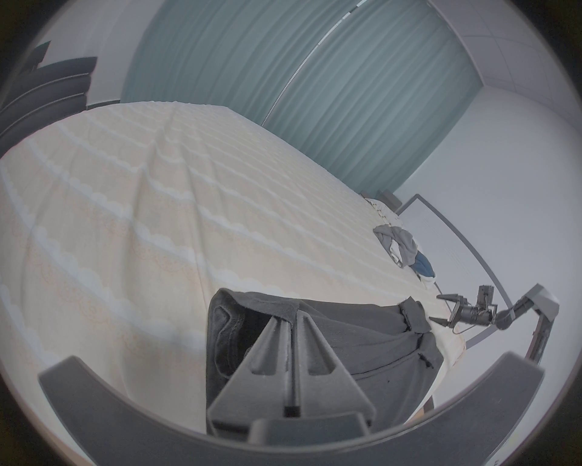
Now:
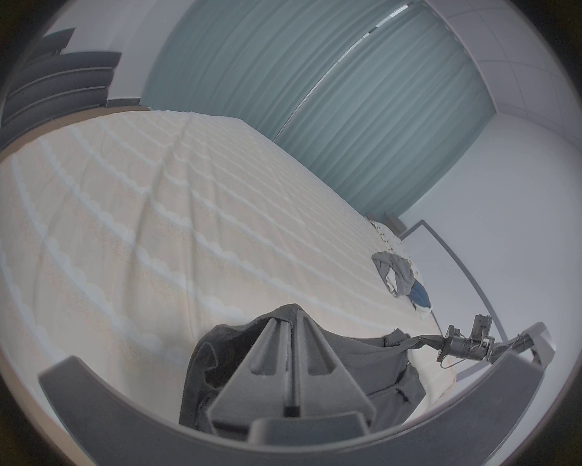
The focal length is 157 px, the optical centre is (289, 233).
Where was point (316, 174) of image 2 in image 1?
[308, 156]
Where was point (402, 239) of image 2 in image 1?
[399, 214]
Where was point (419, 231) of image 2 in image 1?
[415, 205]
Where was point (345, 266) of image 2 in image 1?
[351, 238]
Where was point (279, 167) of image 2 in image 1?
[272, 148]
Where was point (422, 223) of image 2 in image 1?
[417, 197]
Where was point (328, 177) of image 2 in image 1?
[319, 158]
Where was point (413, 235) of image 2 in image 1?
[408, 209]
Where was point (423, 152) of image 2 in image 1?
[413, 126]
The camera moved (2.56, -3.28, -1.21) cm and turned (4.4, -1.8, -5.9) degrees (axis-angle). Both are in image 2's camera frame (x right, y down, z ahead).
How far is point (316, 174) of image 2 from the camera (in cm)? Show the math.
Same point in image 1: (308, 156)
Lens distortion: small
Without the rotation = (308, 156) rotated by (-4.4, 1.8, 5.9) degrees = (319, 173)
Disparity in x = 319 − 316 = 3 px, too small to triangulate
Estimated depth ≈ 148.8 cm
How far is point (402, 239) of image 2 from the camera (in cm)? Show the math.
Same point in image 1: (399, 214)
Lens distortion: too large to triangulate
Estimated depth ≈ 154.9 cm
